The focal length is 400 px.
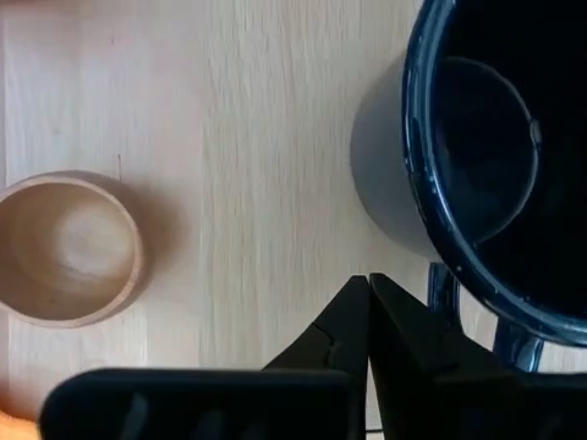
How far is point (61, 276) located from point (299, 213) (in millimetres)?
166

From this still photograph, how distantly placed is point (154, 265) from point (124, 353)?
0.072 m

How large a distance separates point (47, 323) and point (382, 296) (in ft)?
0.741

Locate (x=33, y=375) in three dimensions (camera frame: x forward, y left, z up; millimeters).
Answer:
(312, 192, -116)

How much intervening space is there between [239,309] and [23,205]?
0.515 ft

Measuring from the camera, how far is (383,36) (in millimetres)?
312

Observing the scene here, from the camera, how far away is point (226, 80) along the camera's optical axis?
12.14 inches

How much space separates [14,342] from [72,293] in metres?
0.094

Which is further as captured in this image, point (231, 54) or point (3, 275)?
point (231, 54)

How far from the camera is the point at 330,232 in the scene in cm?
31.9

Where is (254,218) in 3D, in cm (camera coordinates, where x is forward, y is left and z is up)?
(31.5, 2.9, 0.1)

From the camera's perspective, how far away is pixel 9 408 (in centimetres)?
30.4

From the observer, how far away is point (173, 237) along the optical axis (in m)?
0.311

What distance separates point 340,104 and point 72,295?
0.756 ft

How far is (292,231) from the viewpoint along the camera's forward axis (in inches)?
12.50

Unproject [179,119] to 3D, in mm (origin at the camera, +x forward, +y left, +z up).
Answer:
(308, 85, 76)

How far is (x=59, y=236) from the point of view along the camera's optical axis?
0.275m

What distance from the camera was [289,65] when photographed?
0.310 m

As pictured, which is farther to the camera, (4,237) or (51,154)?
(51,154)

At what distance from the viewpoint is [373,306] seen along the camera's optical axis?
0.088 meters

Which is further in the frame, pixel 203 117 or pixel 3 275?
pixel 203 117
